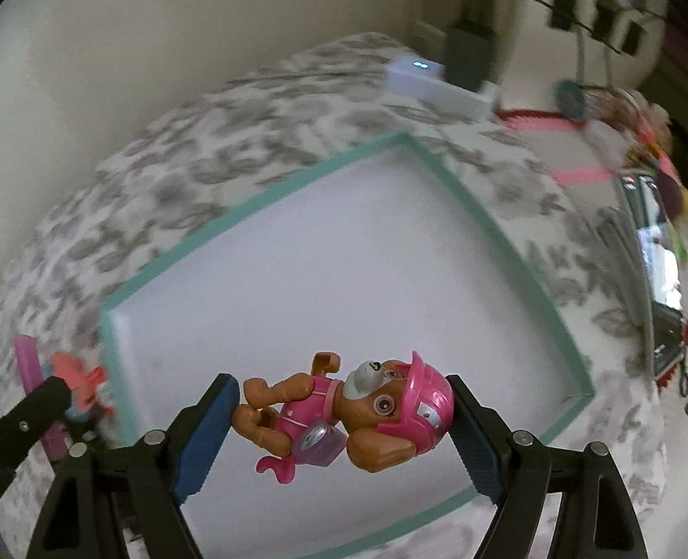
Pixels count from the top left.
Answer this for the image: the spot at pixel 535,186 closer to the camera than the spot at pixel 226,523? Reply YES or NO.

NO

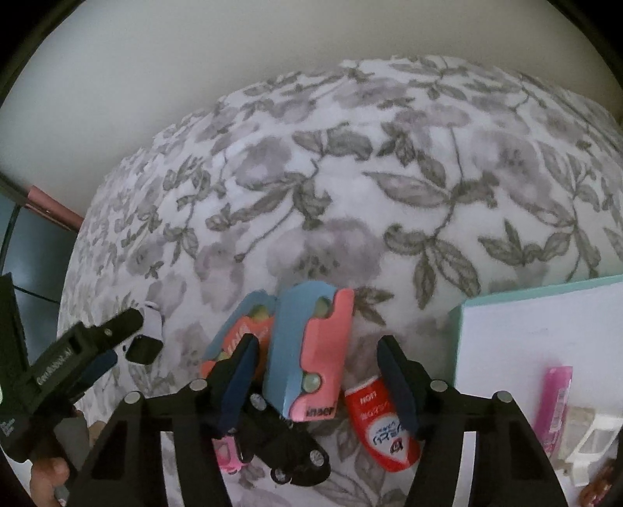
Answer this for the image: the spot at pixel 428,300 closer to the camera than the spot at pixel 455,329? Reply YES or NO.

NO

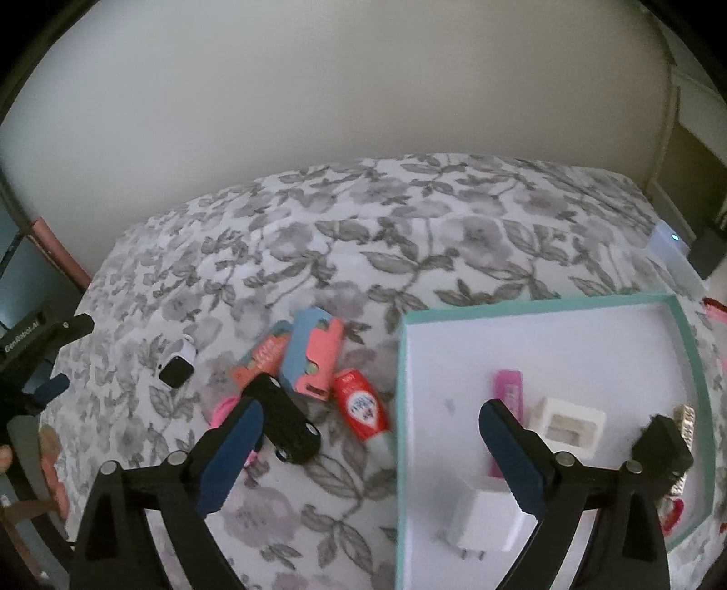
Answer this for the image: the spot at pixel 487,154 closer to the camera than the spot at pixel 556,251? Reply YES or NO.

NO

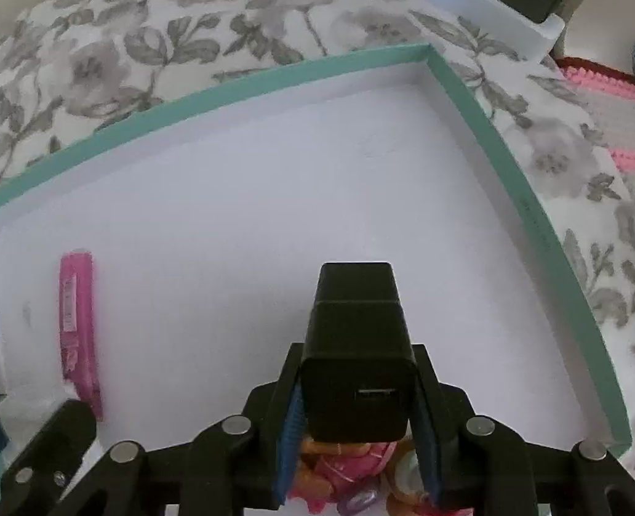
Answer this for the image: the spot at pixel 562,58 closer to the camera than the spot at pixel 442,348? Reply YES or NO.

NO

